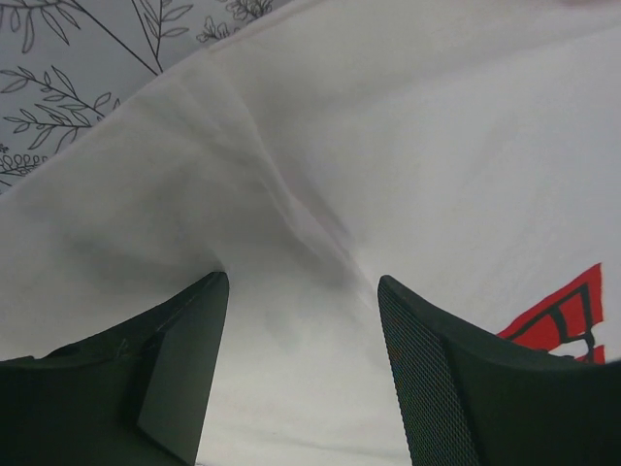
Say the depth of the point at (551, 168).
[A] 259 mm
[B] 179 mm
[B] 179 mm
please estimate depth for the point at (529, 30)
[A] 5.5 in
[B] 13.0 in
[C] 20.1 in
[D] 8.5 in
[A] 5.5 in
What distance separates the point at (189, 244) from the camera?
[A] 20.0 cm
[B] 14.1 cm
[B] 14.1 cm
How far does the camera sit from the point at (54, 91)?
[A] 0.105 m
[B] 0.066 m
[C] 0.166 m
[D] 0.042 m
[A] 0.105 m
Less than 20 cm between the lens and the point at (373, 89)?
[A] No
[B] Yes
[B] Yes
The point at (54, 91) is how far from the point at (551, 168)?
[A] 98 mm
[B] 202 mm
[B] 202 mm
